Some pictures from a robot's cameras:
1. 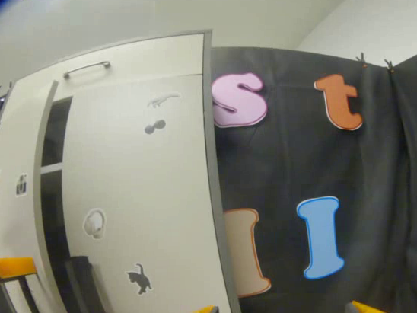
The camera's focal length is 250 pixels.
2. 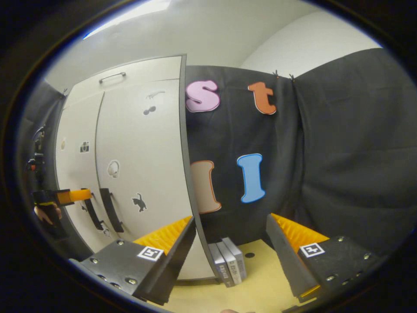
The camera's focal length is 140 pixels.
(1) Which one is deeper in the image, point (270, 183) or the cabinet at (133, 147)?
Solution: point (270, 183)
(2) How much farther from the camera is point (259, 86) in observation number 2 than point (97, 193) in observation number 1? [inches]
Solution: 15.0
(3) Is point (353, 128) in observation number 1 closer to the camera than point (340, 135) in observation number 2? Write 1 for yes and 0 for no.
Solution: 0
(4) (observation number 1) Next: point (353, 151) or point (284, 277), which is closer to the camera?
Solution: point (284, 277)
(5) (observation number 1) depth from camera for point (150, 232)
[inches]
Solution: 14.8
